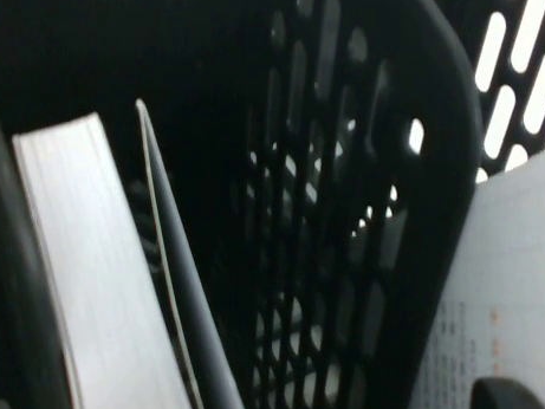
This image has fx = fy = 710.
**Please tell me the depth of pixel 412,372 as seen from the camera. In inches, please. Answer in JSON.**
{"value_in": 6}

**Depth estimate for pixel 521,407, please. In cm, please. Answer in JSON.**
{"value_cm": 10}

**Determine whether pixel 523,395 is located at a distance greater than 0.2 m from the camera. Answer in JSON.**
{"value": false}

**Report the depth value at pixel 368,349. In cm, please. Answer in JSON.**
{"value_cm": 18}

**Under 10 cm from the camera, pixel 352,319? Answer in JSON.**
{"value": false}

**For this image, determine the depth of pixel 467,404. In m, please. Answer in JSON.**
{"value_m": 0.14}

